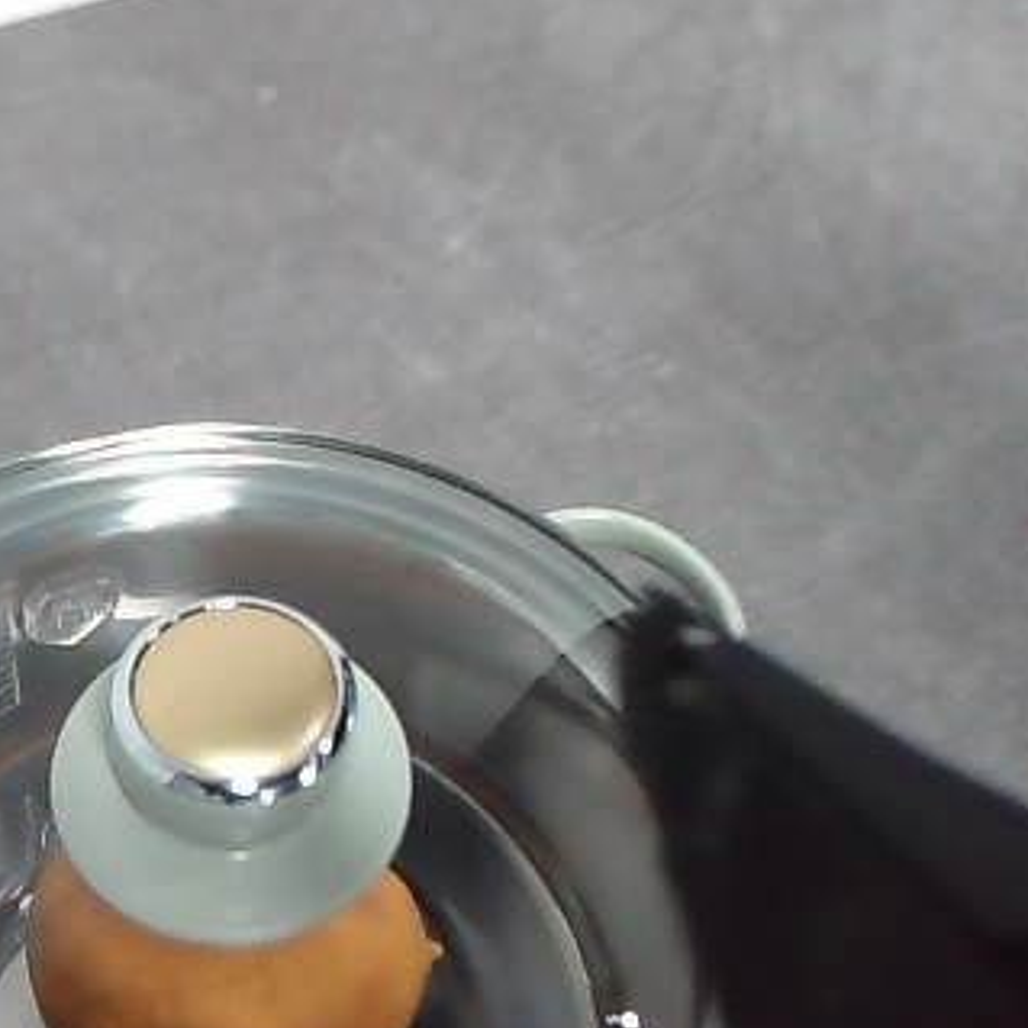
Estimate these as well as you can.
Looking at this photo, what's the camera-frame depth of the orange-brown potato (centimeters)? 30.0
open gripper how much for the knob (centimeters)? 6.3
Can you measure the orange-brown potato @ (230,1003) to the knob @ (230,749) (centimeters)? 7.0
